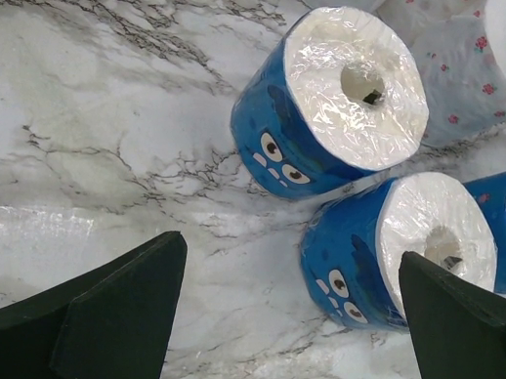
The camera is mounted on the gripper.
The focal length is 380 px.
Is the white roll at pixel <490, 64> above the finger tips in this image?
yes
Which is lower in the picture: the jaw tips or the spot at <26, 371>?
the spot at <26, 371>
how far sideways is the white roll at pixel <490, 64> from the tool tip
16 centimeters to the right
